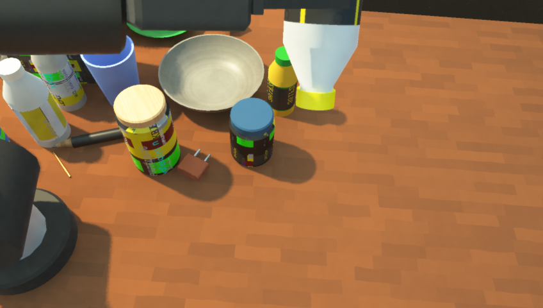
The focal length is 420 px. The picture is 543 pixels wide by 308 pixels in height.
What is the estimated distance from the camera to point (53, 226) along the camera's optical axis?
0.552 m

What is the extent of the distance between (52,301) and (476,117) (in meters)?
0.710

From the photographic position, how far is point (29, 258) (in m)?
0.527

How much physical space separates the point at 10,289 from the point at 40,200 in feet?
0.384

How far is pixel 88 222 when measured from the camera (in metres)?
0.593

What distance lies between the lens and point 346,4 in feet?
0.893

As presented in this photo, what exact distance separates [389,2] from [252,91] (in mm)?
612

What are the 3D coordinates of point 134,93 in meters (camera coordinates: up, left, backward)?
(0.080, 0.181, -0.554)

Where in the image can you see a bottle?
(320, 50)

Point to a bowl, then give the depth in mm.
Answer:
(210, 72), 757 mm

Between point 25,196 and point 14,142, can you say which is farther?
point 14,142

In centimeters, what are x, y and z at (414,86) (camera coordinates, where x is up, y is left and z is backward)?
(12.2, -26.1, -76.4)

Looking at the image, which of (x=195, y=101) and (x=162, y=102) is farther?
(x=195, y=101)

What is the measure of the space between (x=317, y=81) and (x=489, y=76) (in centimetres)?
61.6

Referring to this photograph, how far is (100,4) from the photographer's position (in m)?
0.213

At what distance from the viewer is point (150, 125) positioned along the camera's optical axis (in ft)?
1.776

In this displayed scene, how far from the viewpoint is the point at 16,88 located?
1.844 ft

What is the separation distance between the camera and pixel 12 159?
473mm

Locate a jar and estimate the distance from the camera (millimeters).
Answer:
(148, 129), 544 millimeters
